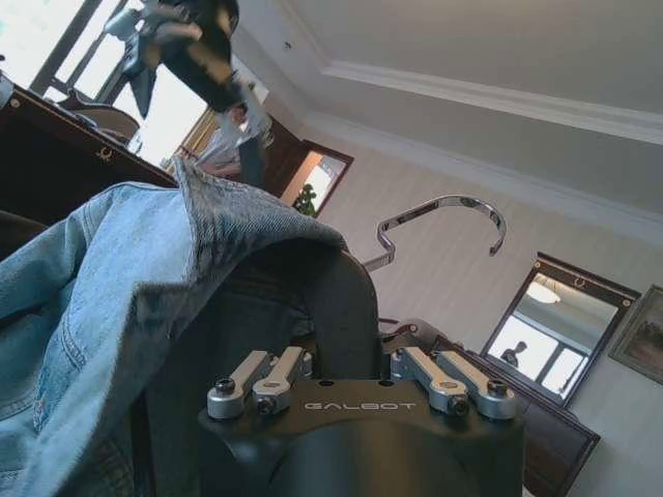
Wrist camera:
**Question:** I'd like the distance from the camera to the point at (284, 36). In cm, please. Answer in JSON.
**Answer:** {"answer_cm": 380.1}

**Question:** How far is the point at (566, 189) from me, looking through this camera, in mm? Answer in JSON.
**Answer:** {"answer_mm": 3369}

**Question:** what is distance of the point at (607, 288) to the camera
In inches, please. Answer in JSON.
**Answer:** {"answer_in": 117.6}

